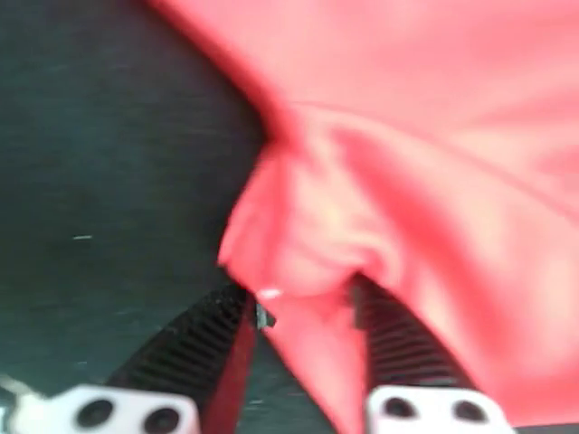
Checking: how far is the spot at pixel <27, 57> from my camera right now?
9.4 cm

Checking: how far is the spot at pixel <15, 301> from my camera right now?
12.5 cm

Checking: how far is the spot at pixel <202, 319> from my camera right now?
10.2 cm

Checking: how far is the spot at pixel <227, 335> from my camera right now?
9.8 cm

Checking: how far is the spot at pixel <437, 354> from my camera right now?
9.1 cm

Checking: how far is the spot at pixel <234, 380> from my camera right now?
9.7 cm

